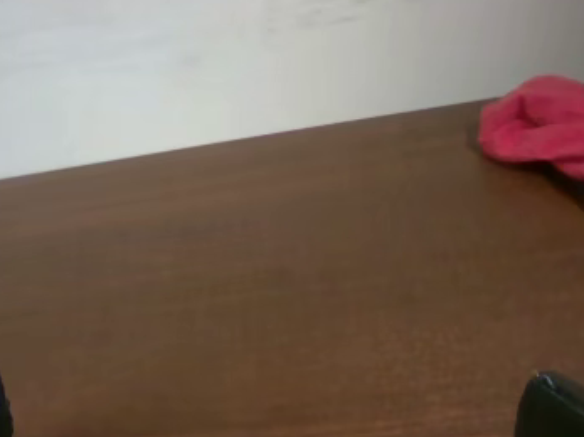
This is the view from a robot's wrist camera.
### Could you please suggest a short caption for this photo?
Crumpled red cloth on a brown tabletop

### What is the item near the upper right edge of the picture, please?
A crumpled piece of reddish-pink fabric

### Can you tell how far the pale wall located at [152, 14] is from the camera? (in centimetres) A rough figure will do.
55

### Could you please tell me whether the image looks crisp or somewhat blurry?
Somewhat blurry

